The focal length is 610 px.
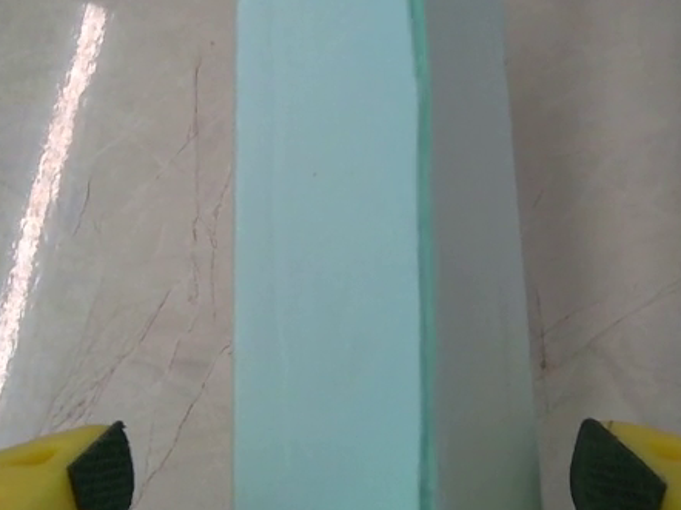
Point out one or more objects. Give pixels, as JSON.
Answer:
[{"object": "box", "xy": [381, 244]}]

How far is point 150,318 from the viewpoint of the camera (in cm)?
18.1

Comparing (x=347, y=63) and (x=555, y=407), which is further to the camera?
(x=555, y=407)

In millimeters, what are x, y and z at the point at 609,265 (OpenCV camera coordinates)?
(86, 3, 193)

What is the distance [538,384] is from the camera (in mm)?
186

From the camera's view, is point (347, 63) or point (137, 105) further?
point (137, 105)

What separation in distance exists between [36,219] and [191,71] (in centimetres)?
6.7

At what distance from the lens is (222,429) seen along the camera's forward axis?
17.8cm

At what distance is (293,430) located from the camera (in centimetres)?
8.0

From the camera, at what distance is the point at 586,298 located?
19.1 cm

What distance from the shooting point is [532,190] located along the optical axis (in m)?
0.20

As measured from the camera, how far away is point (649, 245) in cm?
19.5

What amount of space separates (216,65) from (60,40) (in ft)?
0.17

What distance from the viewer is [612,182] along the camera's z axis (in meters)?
0.20

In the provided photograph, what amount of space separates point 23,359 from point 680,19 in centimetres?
24.4

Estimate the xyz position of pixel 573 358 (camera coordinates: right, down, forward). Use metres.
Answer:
(0.072, 0.032, 0.188)

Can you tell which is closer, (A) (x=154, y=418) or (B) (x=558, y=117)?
(A) (x=154, y=418)

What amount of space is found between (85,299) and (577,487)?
144 mm
